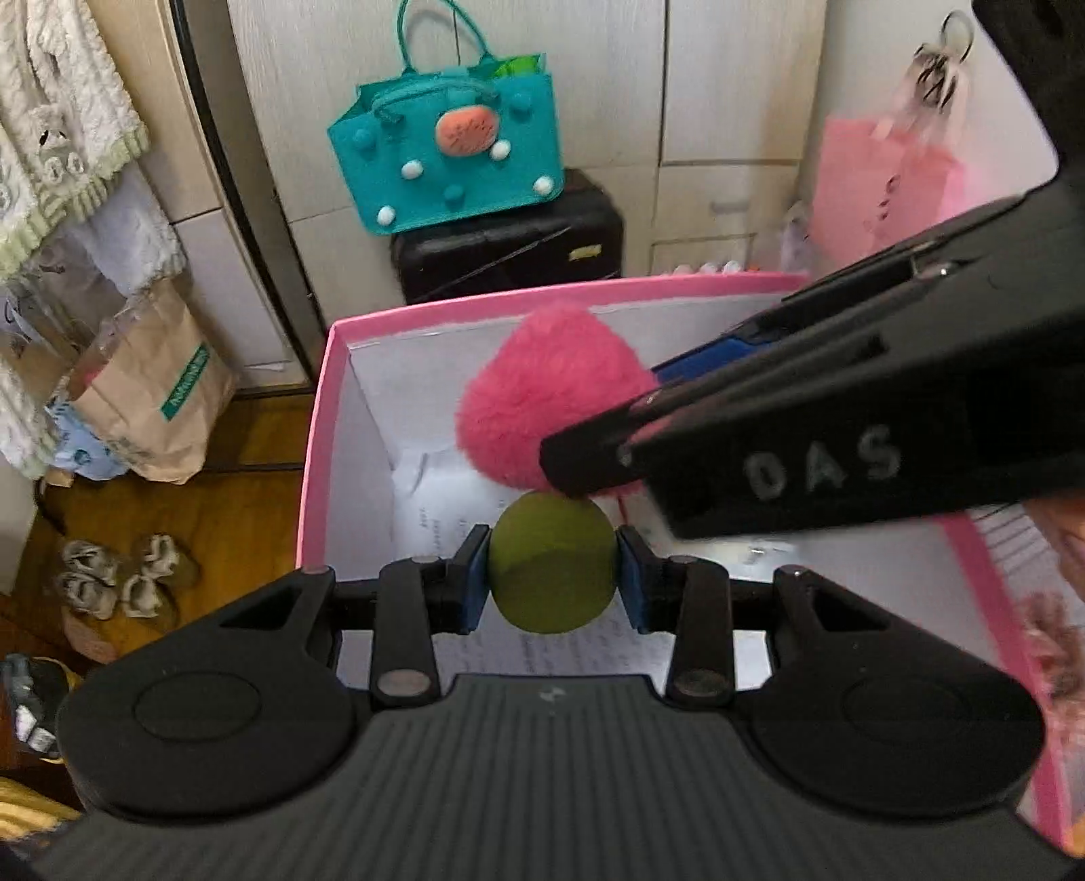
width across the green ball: 0.034 m.
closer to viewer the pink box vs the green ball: The green ball.
